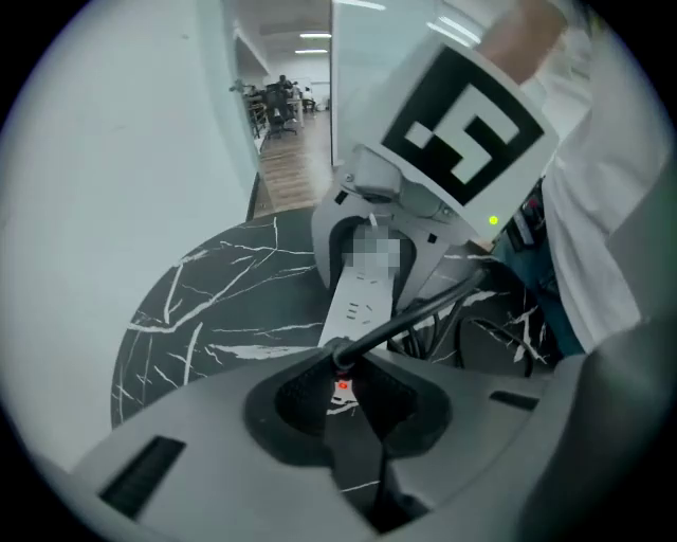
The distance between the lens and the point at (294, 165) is 73.4 inches.
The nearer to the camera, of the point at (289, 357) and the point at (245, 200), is the point at (289, 357).
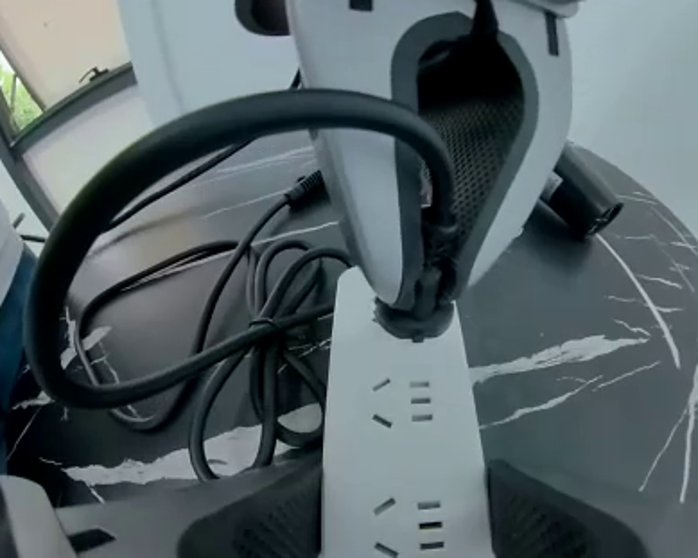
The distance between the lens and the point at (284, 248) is 7.4 inches.
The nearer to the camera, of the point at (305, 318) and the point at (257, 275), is the point at (305, 318).
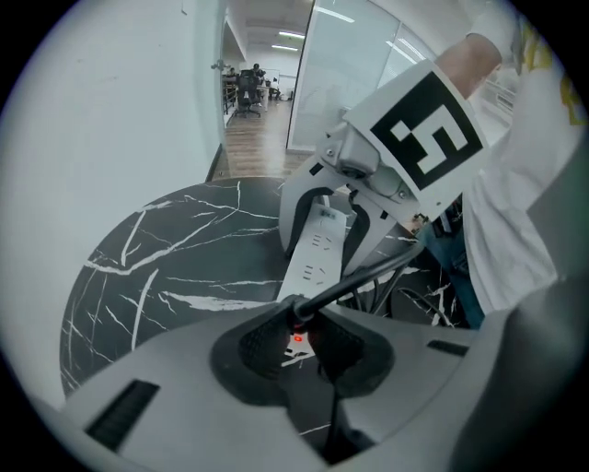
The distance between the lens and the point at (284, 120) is 106.1 inches.
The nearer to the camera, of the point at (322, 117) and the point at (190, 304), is the point at (190, 304).
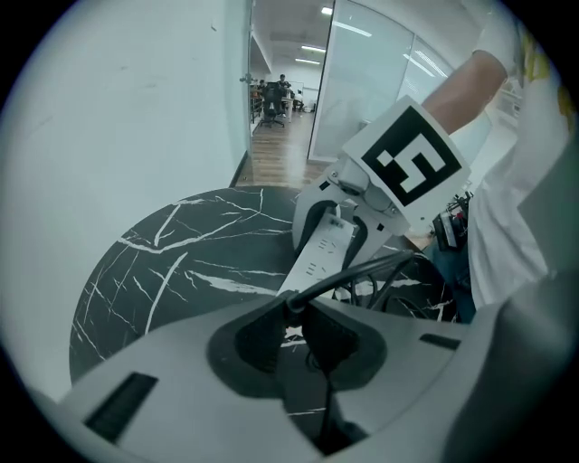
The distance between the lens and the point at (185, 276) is 6.1 inches.
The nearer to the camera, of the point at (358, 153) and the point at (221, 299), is the point at (358, 153).
